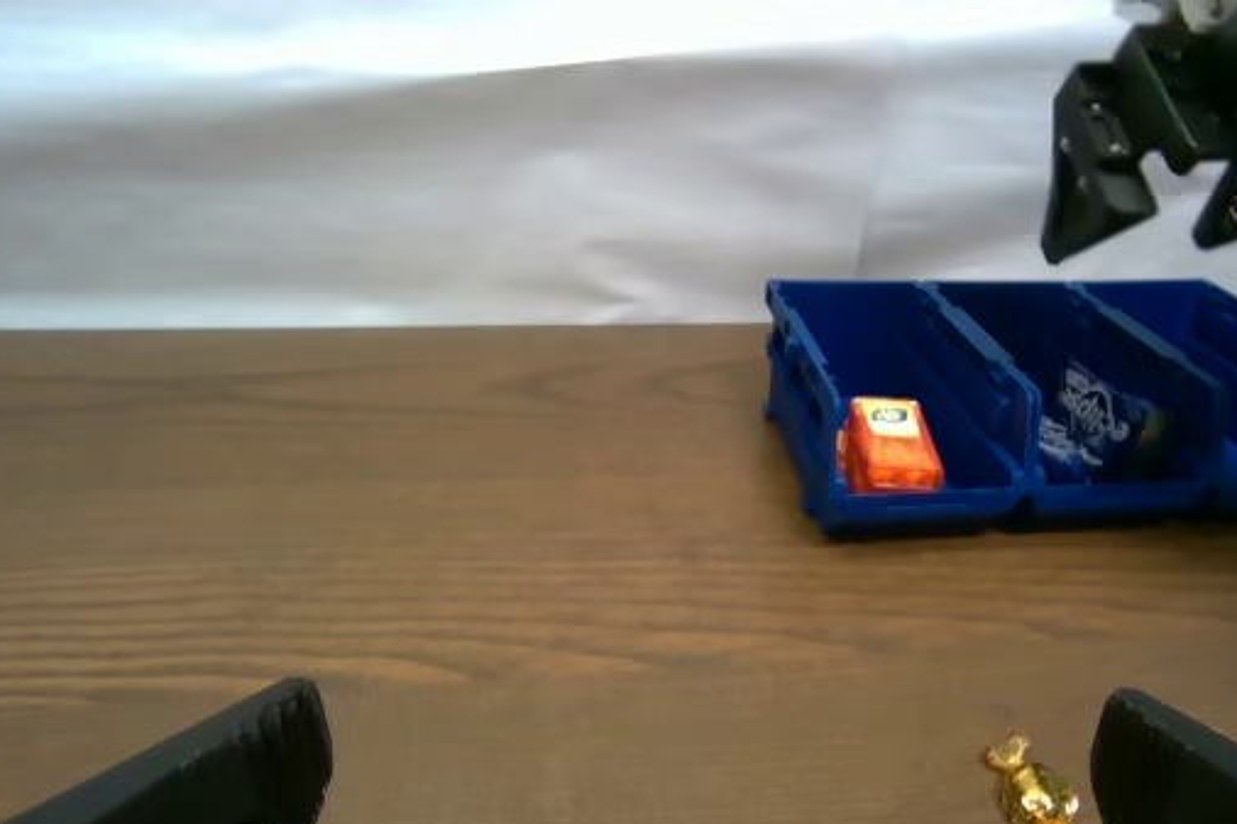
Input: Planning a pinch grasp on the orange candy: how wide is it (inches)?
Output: 1.8 inches
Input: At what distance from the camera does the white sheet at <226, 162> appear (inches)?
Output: 20.6 inches
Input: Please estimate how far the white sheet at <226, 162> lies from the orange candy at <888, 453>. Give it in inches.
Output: 18.4 inches
